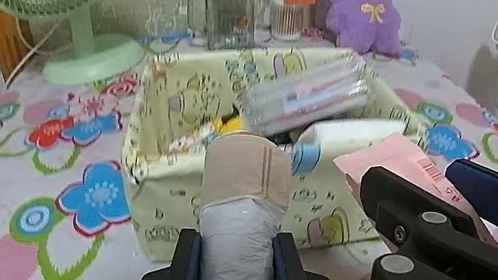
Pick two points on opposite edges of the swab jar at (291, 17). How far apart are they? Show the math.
True size ≈ 6.7 cm
Edge pixels: (269, 13), (308, 21)
Size in the image = √((308 − 269)² + (21 − 13)²) = 40 px
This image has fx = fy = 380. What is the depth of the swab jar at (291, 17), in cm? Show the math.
Distance from the camera = focal length × true size / size in the image = 380 × 6.7 / 40 = 63.6 cm
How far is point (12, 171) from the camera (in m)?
0.35
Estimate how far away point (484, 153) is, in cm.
35.5
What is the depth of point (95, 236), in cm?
28.2
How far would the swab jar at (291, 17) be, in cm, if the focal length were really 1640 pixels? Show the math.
Distance from the camera = focal length × true size / size in the image = 1640 × 6.7 / 40 = 274.7 cm
